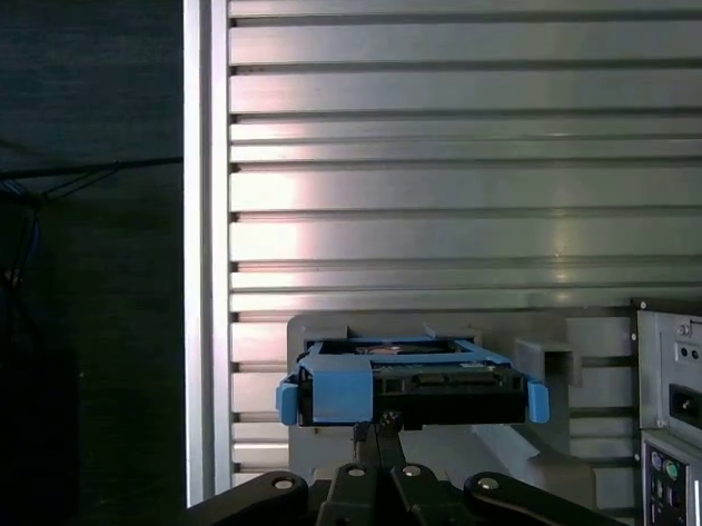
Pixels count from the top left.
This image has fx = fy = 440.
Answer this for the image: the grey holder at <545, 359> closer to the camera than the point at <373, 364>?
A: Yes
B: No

B: No

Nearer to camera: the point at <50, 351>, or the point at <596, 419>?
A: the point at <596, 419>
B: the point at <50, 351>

A: the point at <596, 419>

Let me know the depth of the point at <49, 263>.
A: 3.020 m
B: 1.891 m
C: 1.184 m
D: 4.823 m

C: 1.184 m

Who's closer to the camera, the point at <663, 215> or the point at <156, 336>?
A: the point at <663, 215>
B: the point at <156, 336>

A: the point at <663, 215>

